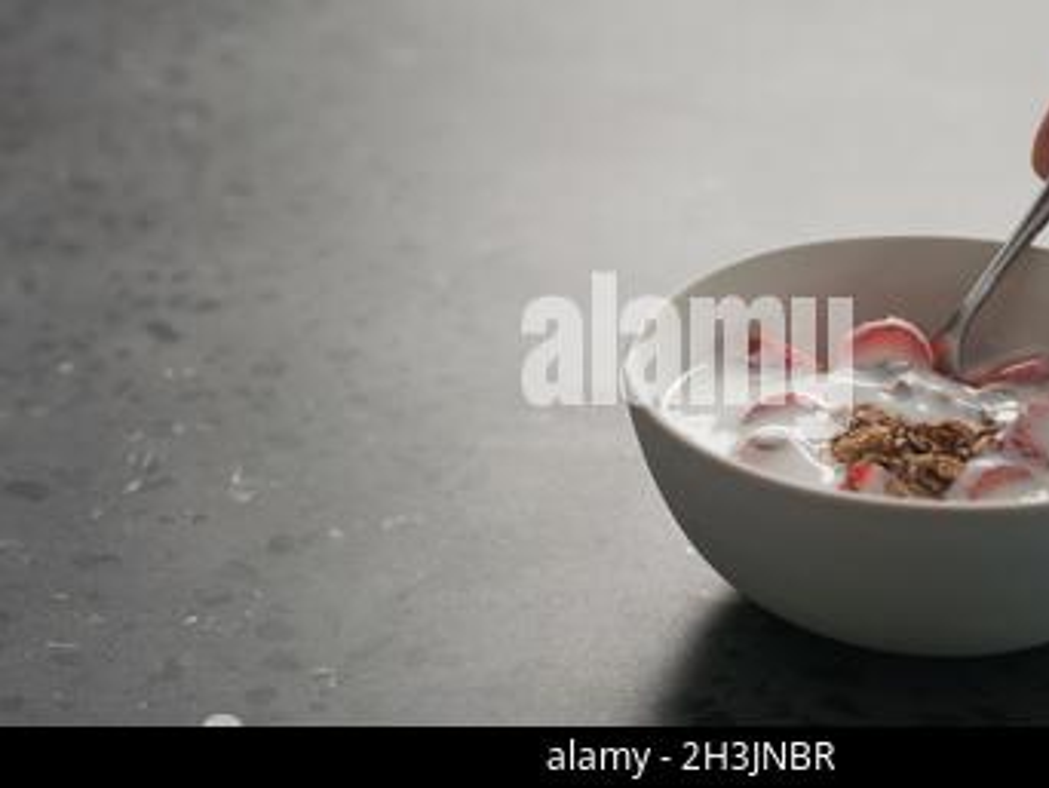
[request] From the camera's point of view, which is nearer: the strawberry slice at pixel column 887, row 344 or the bowl rim?
[reply] bowl rim
[request] What's farther from the viewpoint: the metal spoon or the white ceramic bowl?
[reply] metal spoon
